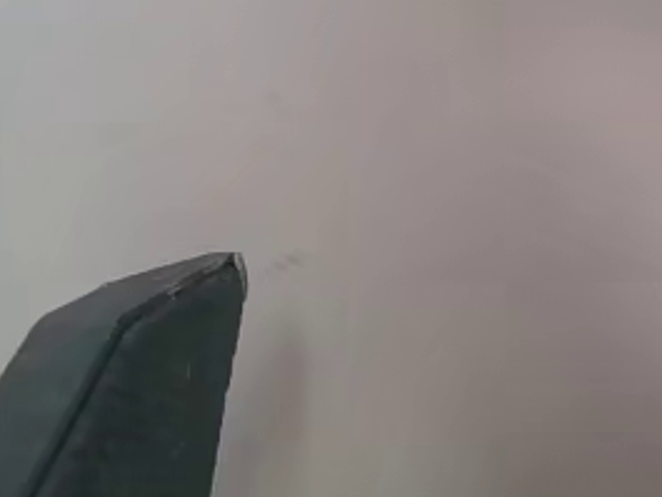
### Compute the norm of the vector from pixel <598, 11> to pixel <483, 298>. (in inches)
2.5 in

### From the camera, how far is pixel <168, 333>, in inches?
3.4 in

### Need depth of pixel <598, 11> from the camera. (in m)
0.160 m

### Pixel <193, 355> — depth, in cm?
9.2 cm

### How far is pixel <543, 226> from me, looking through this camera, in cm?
13.1 cm

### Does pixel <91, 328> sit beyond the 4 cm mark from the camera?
Yes

